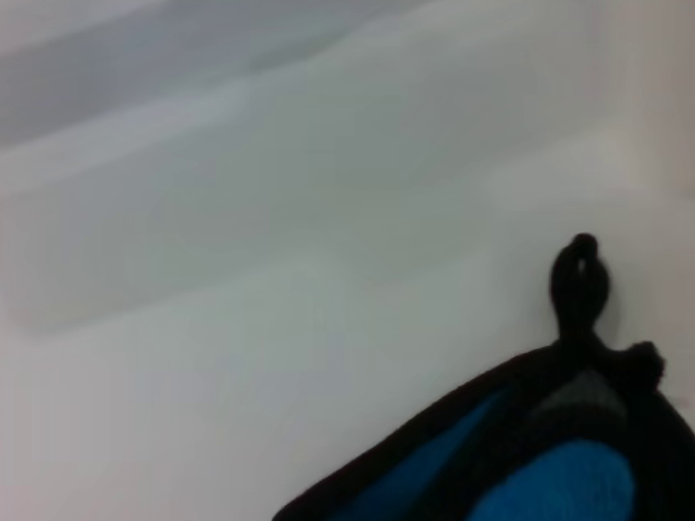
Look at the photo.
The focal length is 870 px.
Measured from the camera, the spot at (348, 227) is 27 cm away.
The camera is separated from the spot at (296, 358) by 25 cm.
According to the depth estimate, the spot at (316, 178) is 28 cm from the camera.
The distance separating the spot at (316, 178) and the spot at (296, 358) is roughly 7 cm.
